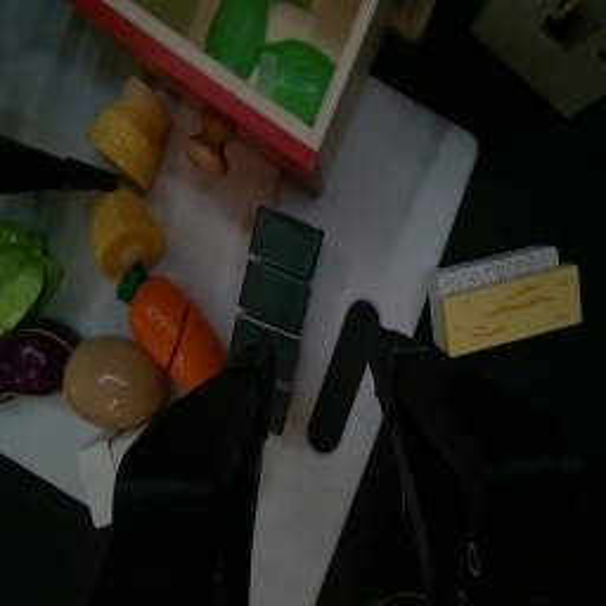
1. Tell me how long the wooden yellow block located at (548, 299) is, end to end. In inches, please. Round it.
3 inches.
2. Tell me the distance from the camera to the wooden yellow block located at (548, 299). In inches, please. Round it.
8 inches.
